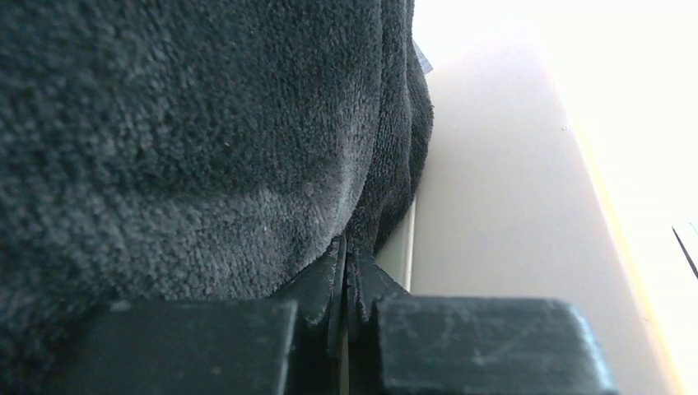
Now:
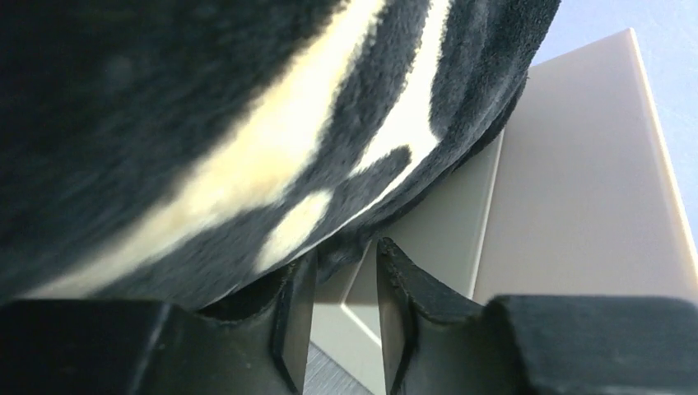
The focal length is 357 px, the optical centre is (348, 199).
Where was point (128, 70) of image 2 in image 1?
moved
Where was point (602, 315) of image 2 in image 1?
on the gripper
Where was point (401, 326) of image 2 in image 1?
on the gripper
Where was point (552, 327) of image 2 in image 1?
on the gripper
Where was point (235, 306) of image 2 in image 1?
on the gripper
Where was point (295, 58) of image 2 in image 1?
out of view
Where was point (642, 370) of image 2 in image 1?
on the gripper
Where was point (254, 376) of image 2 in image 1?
on the gripper
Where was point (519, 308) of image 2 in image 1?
on the gripper
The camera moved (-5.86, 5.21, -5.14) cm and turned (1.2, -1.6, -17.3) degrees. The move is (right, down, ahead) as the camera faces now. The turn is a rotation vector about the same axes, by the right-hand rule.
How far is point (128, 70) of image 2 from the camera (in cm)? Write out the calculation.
In image 1: it moved, so can't triangulate
Estimated depth ≈ 3.6 cm
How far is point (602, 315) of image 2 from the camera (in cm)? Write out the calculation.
In image 1: it moves with the camera, so can't triangulate
Estimated depth ≈ 3.3 cm
